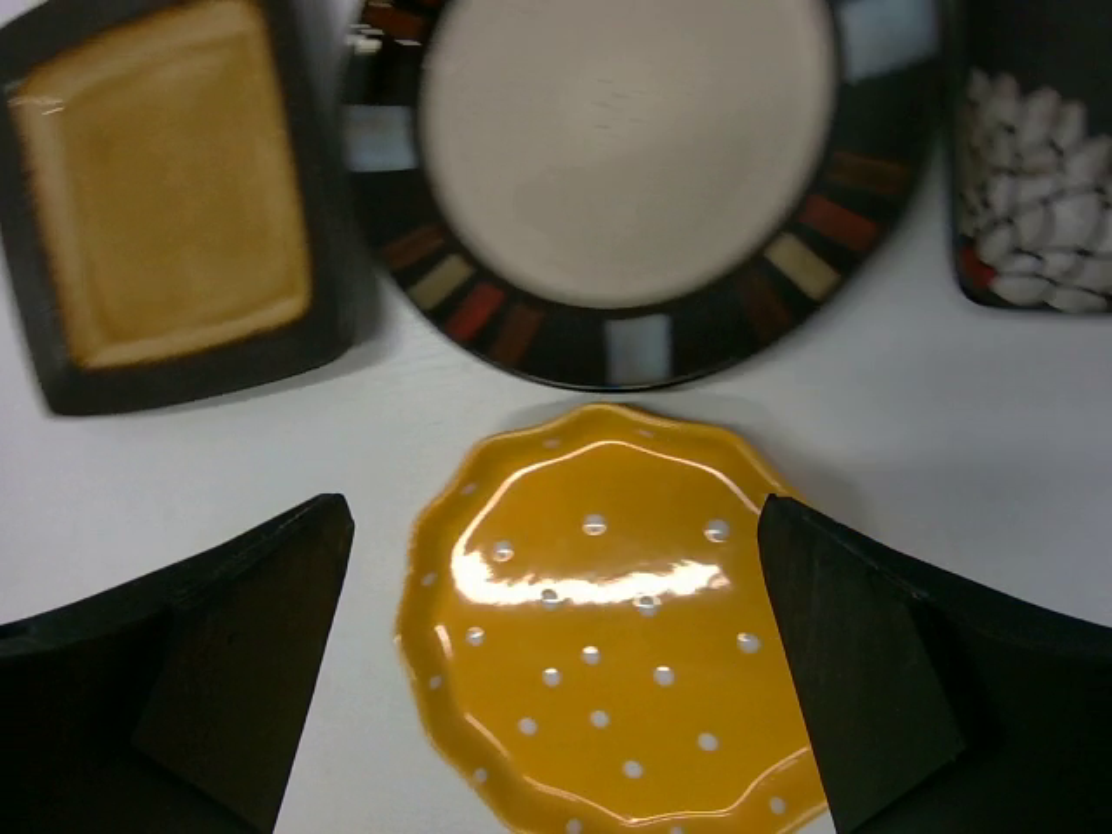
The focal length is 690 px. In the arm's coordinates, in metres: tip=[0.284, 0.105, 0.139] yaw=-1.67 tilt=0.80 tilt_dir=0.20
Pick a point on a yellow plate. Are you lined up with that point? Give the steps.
Yellow plate: at (588, 635)
Where the gripper would land if lowered vertically: (649, 436)
Offset right in the picture ≈ -0.026 m
Offset up in the picture ≈ -0.087 m
Picture right, in the arm's axes = (cos(yaw), sin(yaw)) = (cos(-1.67), sin(-1.67)) = (-0.099, -0.995)
Picture up, in the arm's axes = (-sin(yaw), cos(yaw)) = (0.995, -0.099)
Move = offset right × picture right + offset up × picture up = -0.026 × (-0.099, -0.995) + (-0.087) × (0.995, -0.099) = (-0.084, 0.034) m
New position = tip + move = (0.284, 0.105) + (-0.084, 0.034) = (0.200, 0.139) m
Length of the move = √((-0.084)² + 0.034²) = 0.091 m
Lined up (within 0.02 m)? 0.091 ≥ 0.02, so no
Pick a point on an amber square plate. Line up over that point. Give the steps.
Amber square plate: at (171, 174)
Where the gripper would land if lowered vertically: (649, 436)
Offset right in the picture ≈ -0.234 m
Offset up in the picture ≈ 0.120 m
Picture right, in the arm's axes = (cos(yaw), sin(yaw)) = (cos(-1.67), sin(-1.67)) = (-0.099, -0.995)
Picture up, in the arm's axes = (-sin(yaw), cos(yaw)) = (0.995, -0.099)
Move = offset right × picture right + offset up × picture up = -0.234 × (-0.099, -0.995) + 0.120 × (0.995, -0.099) = (0.143, 0.221) m
New position = tip + move = (0.284, 0.105) + (0.143, 0.221) = (0.427, 0.326) m
Length of the move = √(0.143² + 0.221²) = 0.263 m
Already lined up (within 0.02 m)? 0.263 ≥ 0.02, so no
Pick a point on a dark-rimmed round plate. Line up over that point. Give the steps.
Dark-rimmed round plate: at (449, 112)
Where the gripper would land if lowered vertically: (649, 436)
Offset right in the picture ≈ -0.084 m
Offset up in the picture ≈ 0.132 m
Picture right, in the arm's axes = (cos(yaw), sin(yaw)) = (cos(-1.67), sin(-1.67)) = (-0.099, -0.995)
Picture up, in the arm's axes = (-sin(yaw), cos(yaw)) = (0.995, -0.099)
Move = offset right × picture right + offset up × picture up = -0.084 × (-0.099, -0.995) + 0.132 × (0.995, -0.099) = (0.140, 0.071) m
New position = tip + move = (0.284, 0.105) + (0.140, 0.071) = (0.424, 0.176) m
Length of the move = √(0.140² + 0.071²) = 0.157 m
Already lined up (within 0.02 m)? 0.157 ≥ 0.02, so no
